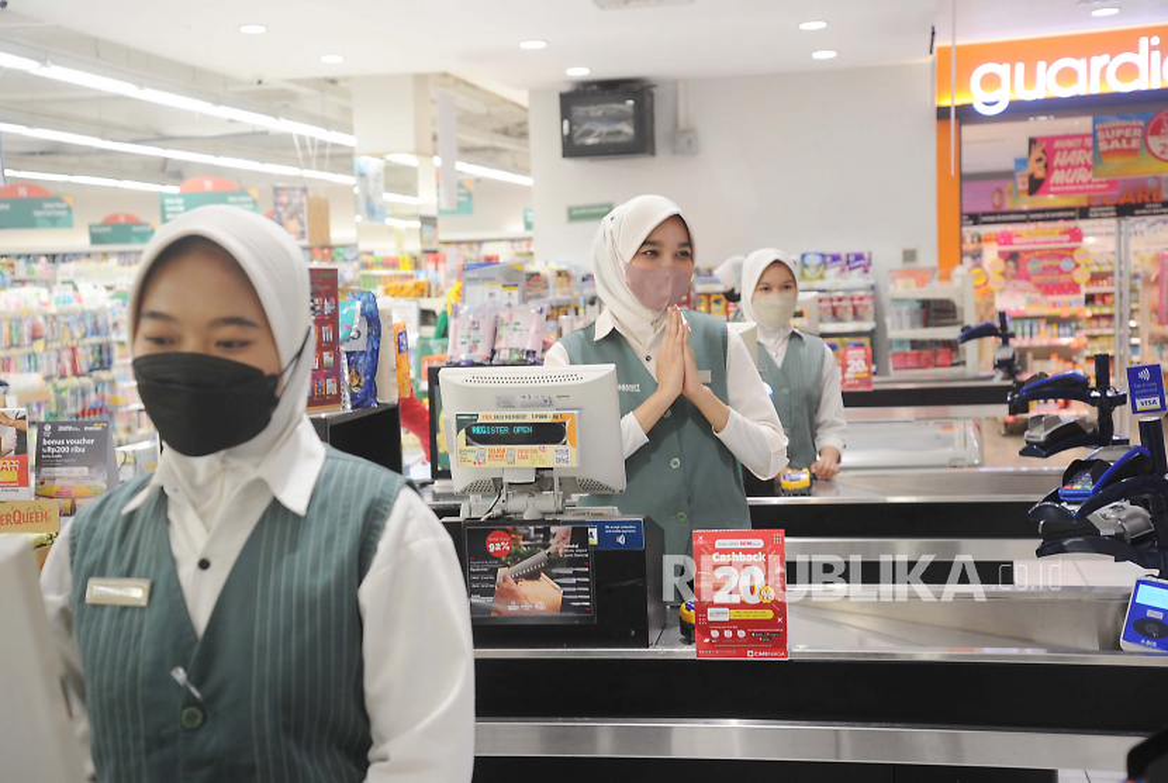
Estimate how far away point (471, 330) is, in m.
3.74
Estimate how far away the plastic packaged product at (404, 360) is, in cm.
303.1
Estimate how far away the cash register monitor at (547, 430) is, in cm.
210.9
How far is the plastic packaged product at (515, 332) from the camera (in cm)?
374.0
